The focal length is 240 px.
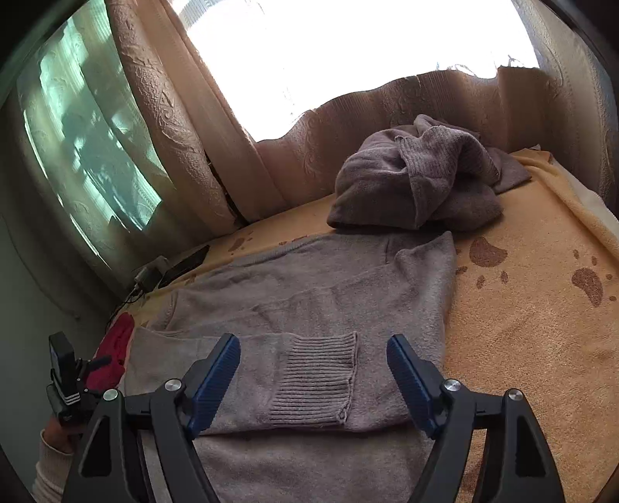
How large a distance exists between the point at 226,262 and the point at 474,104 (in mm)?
515

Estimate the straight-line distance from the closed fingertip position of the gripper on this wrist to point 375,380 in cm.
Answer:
5.7

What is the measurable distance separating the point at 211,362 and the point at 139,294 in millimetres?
701

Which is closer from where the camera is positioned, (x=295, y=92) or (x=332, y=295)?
(x=332, y=295)

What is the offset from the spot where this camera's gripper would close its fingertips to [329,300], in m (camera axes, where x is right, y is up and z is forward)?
(0.014, 0.010, 0.094)

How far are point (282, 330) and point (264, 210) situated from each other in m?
0.321

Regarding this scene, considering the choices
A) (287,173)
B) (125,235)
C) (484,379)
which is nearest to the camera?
(484,379)

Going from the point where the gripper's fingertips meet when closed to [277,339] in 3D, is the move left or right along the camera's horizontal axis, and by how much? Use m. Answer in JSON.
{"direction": "left", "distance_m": 0.034}

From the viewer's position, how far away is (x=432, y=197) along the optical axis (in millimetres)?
195

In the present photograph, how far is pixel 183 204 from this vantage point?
0.476 m

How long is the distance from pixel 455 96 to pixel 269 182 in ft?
1.233

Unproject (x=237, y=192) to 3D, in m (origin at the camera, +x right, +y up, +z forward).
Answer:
(-0.151, 0.159, 0.440)

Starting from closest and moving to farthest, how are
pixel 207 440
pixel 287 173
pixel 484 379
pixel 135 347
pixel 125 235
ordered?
pixel 484 379 < pixel 207 440 < pixel 135 347 < pixel 287 173 < pixel 125 235

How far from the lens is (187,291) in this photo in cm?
35.0

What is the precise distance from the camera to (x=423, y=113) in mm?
295

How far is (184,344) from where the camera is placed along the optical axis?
277 mm

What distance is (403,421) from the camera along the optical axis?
110mm

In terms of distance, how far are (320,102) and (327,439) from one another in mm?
430

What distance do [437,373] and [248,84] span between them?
43.6 cm

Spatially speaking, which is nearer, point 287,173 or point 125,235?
point 287,173

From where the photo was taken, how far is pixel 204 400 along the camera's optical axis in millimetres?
68

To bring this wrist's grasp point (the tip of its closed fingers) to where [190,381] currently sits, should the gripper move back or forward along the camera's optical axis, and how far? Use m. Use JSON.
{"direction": "back", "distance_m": 0.057}

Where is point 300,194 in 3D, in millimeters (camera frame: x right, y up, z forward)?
(-24, 147, 437)

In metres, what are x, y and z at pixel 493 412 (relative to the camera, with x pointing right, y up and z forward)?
(0.061, -0.048, 0.052)

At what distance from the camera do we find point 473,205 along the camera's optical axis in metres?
0.192

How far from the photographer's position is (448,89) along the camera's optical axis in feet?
0.819

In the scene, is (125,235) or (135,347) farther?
(125,235)
